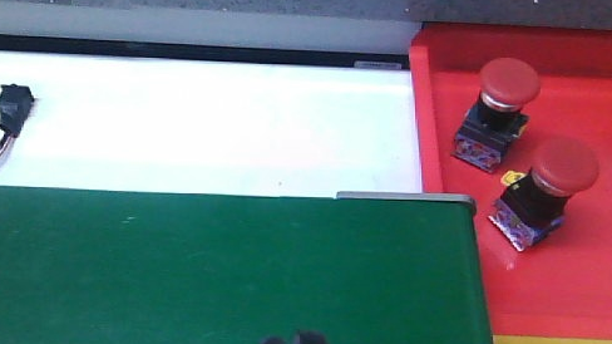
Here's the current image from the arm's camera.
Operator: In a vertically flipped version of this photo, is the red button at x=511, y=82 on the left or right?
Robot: Right
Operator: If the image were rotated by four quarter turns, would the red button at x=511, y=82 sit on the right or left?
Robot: Right
